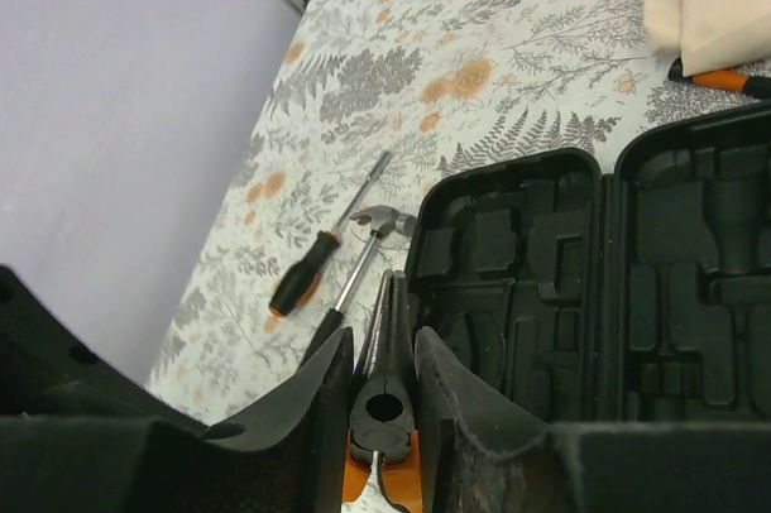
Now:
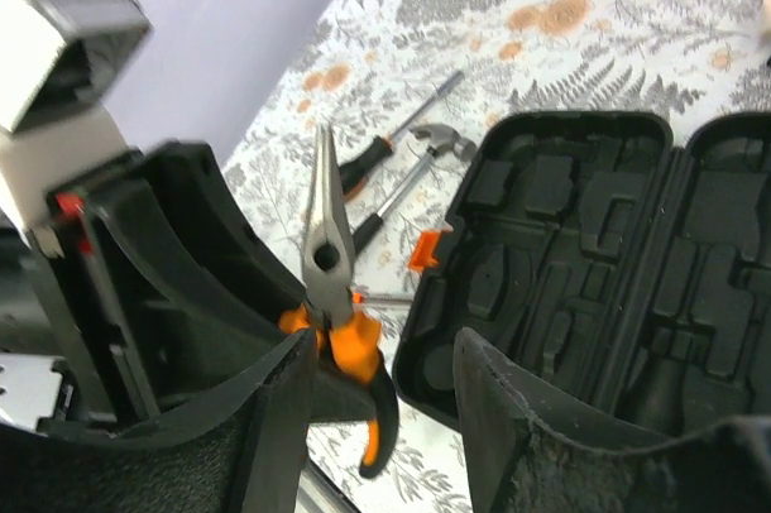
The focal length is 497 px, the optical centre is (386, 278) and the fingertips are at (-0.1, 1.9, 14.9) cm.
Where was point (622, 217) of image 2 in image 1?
[573, 257]
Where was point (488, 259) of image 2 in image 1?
[452, 331]
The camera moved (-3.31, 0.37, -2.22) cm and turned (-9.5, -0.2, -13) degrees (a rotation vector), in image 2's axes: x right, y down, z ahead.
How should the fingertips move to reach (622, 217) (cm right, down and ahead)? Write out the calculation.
Same point in image 1: (573, 257)
Lens distortion: small
With the camera's turn undone = (573, 257) rotated by (9.5, 0.2, 13) degrees = (587, 218)
Parallax in x = 587 - 622 = -35 px
Pixels from centre = 587 - 386 = 201 px
Depth = (focal length × move right - pixels from centre × move ahead) / parallax = (497 × (-3.31) - 201 × (-2.22)) / (-35) = (-1645.07 - (-446.22)) / (-35) = -1198.85 / (-35) = 34.3 cm
Right of the camera ≈ 16.5 cm
Down from the camera ≈ -4.2 cm
From the fingertips = (right, down, depth) - fingertips = (16.5, -4.2, 34.3) - (-0.1, 1.9, 14.9) = (16.6, -6.1, 19.4) cm
Is that point where the fingertips would close? no
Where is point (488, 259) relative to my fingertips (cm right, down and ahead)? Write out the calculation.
Same point in image 1: (452, 331)
Lens distortion: small
With the camera's turn undone = (452, 331) rotated by (9.5, 0.2, 13) degrees = (449, 263)
Parallax in x = 449 - 488 = -39 px
Pixels from centre = 449 - 386 = 63 px
Depth = (focal length × move right - pixels from centre × move ahead) / parallax = (497 × (-3.31) - 63 × (-2.22)) / (-39) = (-1645.07 - (-139.86)) / (-39) = -1505.21 / (-39) = 38.6 cm
Right of the camera = (x - centre x) × depth / focal length = (488 - 386) × 38.6 / 497 = 7.9 cm
Down from the camera = (y - centre y) × depth / focal length = (259 - 278) × 38.6 / 497 = -1.5 cm
From the fingertips = (right, down, depth) - fingertips = (7.9, -1.5, 38.6) - (-0.1, 1.9, 14.9) = (8.0, -3.4, 23.7) cm
Is that point where the fingertips would close? no
